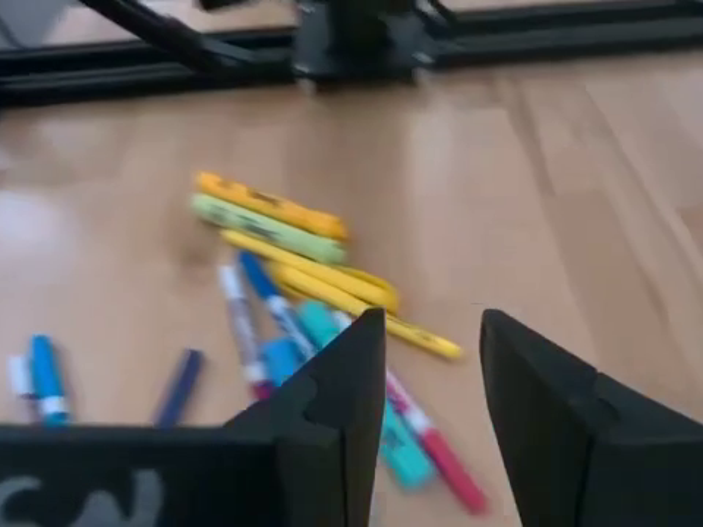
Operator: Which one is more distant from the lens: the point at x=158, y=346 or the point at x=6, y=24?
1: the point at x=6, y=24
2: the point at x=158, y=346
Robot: 1
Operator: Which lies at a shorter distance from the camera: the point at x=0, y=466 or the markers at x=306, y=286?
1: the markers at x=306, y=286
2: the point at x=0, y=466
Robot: 2
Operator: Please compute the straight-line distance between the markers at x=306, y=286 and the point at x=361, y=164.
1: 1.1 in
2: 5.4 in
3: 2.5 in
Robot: 2
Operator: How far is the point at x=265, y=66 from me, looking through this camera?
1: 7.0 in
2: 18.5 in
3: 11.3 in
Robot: 2
